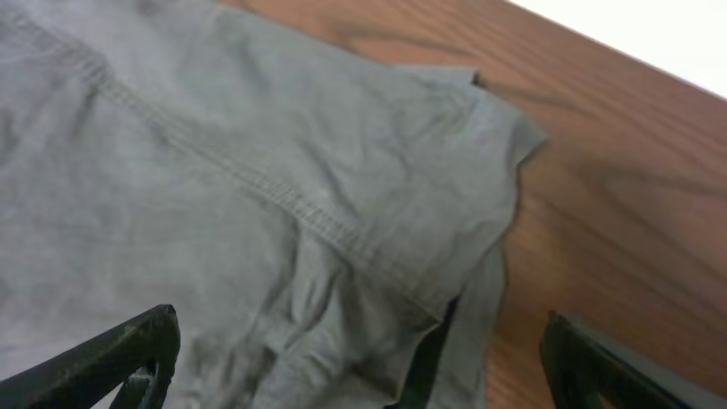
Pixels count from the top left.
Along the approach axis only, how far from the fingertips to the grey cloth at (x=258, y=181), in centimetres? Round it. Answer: 15 centimetres
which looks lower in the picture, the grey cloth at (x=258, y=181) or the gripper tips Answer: the gripper tips
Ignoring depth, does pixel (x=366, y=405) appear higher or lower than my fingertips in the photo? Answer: lower
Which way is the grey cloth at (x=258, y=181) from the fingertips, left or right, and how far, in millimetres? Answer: left by 65 millimetres
